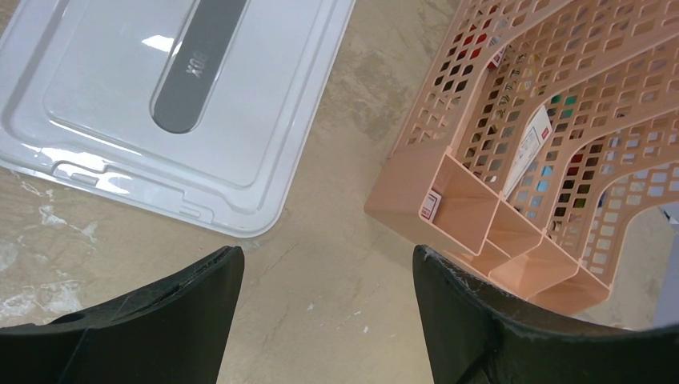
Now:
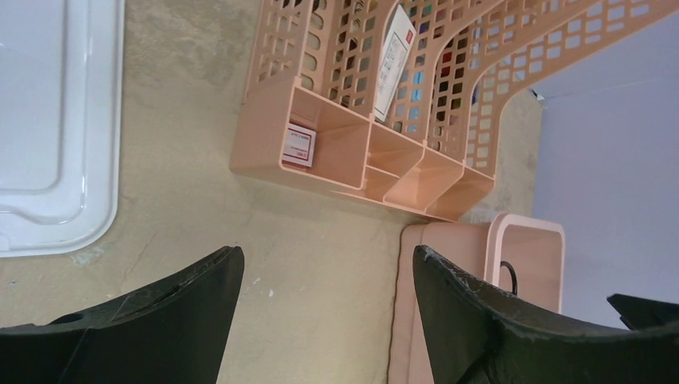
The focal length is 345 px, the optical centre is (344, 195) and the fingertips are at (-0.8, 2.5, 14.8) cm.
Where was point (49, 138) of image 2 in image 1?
[257, 153]
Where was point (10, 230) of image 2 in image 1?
[216, 208]
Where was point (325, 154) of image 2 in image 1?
[445, 218]
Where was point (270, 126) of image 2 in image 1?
[411, 181]
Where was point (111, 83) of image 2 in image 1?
[306, 123]
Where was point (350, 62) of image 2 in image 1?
[486, 144]
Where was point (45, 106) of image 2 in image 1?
[262, 130]
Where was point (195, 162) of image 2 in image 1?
[341, 196]
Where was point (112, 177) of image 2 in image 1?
[284, 190]
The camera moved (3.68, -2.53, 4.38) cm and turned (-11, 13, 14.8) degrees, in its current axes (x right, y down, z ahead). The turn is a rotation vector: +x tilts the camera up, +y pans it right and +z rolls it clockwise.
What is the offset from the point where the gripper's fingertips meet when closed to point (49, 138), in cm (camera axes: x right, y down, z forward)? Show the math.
Match in image 1: (257, 153)
Lens distortion: small
Without the rotation = (257, 153) rotated by (11, -13, -14.8) degrees = (144, 115)
Shift in x = 144 − 49 = 95 px
Pixels from centre = 144 − 344 = -200 px
Depth = (focal length × move right − pixels from centre × move ahead) ÷ shift = (345 × 3.68 − (-200) × 4.38) ÷ 95 = (1269.6 − (-876)) ÷ 95 = 2145.6 ÷ 95 = 22.6 cm
Right of the camera ≈ -19.6 cm
Down from the camera ≈ -3.8 cm
Offset = (right, down, depth) − fingertips = (-19.6, -3.8, 22.6) − (-0.8, 2.5, 14.8) = (-18.8, -6.3, 7.8) cm
Between the fingers? no
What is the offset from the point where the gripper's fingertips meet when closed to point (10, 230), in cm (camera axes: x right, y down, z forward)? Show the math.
Match in image 1: (216, 208)
Lens distortion: small
Without the rotation = (216, 208) rotated by (11, -13, -14.8) degrees = (117, 187)
Shift in x = 117 − 10 = 107 px
Pixels from centre = 117 − 344 = -227 px
Depth = (focal length × move right − pixels from centre × move ahead) ÷ shift = (345 × 3.68 − (-227) × 4.38) ÷ 107 = (1269.6 − (-994.26)) ÷ 107 = 2263.86 ÷ 107 = 21.2 cm
Right of the camera ≈ -20.8 cm
Down from the camera ≈ 2.2 cm
Offset = (right, down, depth) − fingertips = (-20.8, 2.2, 21.2) − (-0.8, 2.5, 14.8) = (-20.0, -0.3, 6.4) cm
Between the fingers? no
